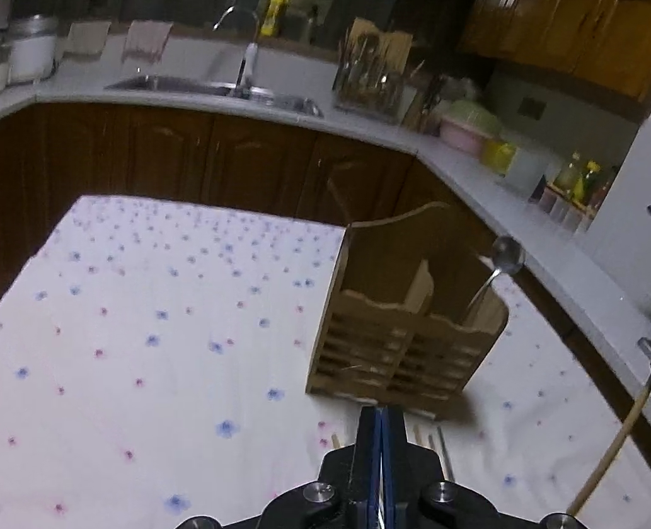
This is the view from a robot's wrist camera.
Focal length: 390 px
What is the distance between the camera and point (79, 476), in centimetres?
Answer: Approximately 21.1 centimetres.
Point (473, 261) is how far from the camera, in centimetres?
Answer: That's 33.3 centimetres.
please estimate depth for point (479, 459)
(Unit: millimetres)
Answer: Approximately 313 millimetres.
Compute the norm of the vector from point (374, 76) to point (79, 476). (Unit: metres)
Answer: approx 1.641 metres
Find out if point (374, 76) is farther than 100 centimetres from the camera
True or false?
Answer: true
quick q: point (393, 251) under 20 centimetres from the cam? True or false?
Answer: false
